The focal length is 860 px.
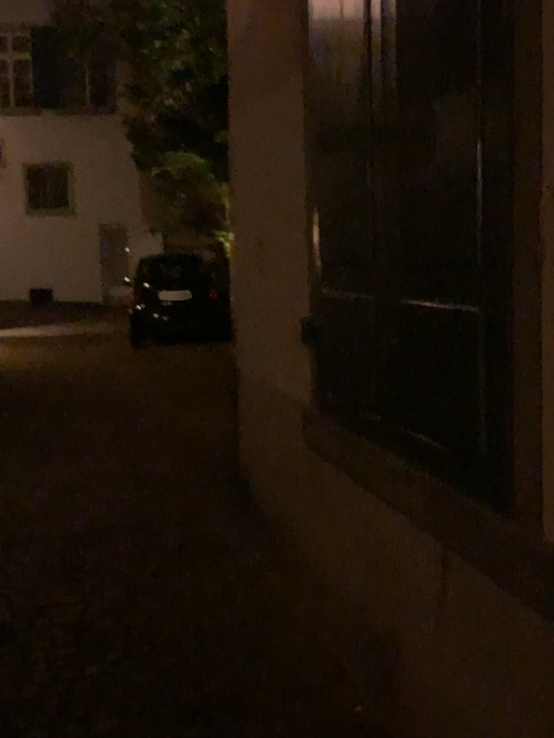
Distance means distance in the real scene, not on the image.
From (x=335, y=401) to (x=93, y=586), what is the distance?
1.61 m

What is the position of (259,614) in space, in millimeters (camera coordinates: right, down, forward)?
(-70, 993, 3542)

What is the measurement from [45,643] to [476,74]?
265 centimetres

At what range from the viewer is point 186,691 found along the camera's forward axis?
2994 millimetres

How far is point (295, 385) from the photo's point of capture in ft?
11.9

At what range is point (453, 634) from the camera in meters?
2.23

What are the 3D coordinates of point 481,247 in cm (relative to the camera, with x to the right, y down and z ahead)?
(47, -28, 198)

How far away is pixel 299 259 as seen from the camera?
143 inches

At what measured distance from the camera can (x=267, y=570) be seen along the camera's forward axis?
3975mm

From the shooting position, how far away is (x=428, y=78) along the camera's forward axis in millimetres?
2149

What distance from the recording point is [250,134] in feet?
12.0

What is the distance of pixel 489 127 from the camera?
6.23ft

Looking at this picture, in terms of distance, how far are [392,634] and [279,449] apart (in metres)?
1.31

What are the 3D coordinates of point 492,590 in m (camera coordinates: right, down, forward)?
(0.51, 0.52, 2.02)

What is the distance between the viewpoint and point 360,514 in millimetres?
2881

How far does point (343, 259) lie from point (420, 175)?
657mm
